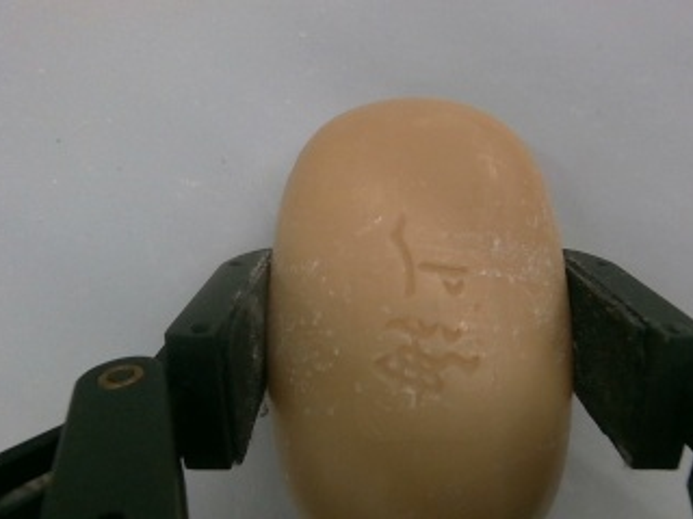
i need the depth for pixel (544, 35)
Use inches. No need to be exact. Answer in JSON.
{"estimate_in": 5}

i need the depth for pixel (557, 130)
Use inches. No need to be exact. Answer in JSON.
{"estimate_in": 5}

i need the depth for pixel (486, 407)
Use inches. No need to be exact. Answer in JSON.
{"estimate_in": 3}

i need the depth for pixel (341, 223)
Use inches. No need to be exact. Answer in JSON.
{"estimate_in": 3}

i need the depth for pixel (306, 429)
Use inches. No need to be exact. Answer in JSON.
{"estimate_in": 3}

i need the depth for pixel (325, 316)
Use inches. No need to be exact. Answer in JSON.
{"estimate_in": 3}

